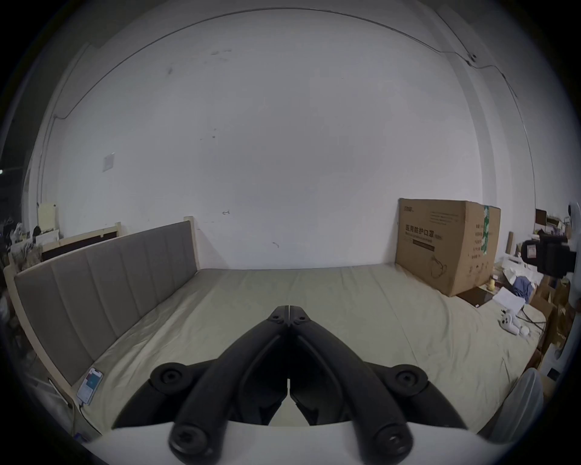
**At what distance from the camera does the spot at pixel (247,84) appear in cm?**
About 93.1 cm.

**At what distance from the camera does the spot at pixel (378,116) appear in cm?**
About 99.3 cm.

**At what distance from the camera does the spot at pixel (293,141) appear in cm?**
About 103.3 cm.

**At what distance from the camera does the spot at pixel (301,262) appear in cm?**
About 117.7 cm.

